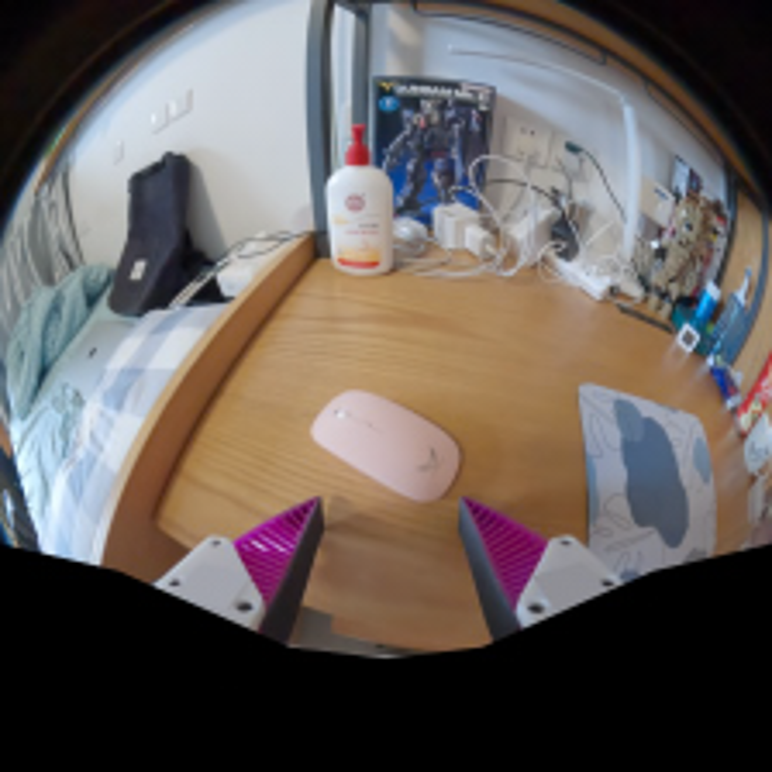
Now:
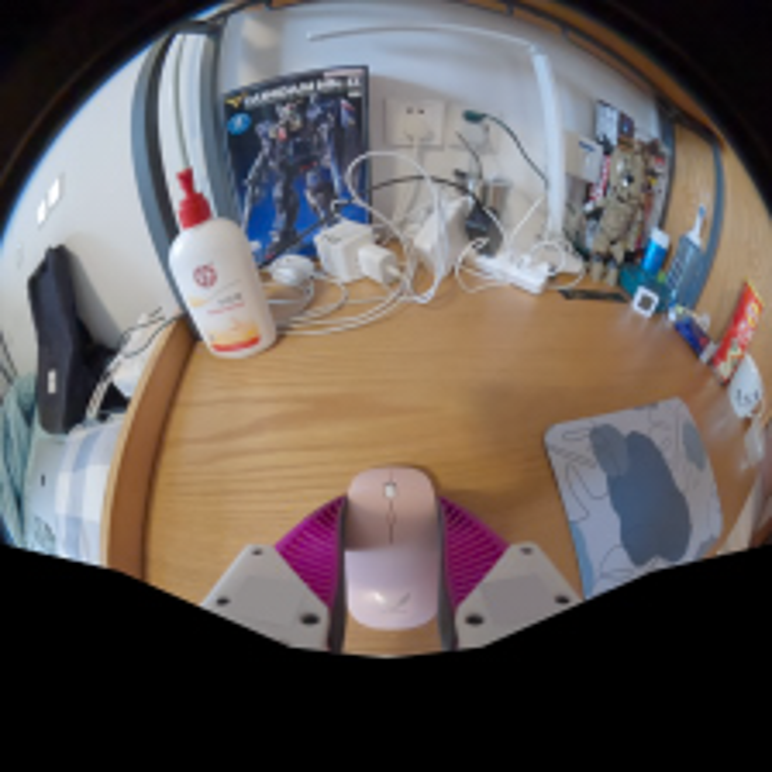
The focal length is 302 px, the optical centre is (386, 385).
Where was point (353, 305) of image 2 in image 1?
[453, 264]
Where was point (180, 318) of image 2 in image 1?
[313, 234]
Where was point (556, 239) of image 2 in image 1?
[624, 264]
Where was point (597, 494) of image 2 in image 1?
[612, 445]
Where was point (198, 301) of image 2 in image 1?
[341, 220]
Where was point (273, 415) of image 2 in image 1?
[377, 315]
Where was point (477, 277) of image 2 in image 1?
[553, 275]
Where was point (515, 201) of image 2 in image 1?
[595, 223]
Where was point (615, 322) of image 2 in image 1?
[658, 344]
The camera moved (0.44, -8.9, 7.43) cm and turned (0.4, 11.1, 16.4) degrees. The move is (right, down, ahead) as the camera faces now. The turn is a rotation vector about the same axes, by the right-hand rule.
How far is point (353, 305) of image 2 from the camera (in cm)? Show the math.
Match in image 1: (453, 264)
Lens distortion: too large to triangulate
Depth ≈ 35.2 cm
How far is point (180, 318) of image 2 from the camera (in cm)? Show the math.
Match in image 1: (313, 234)
Lens distortion: too large to triangulate
Depth ≈ 29.3 cm
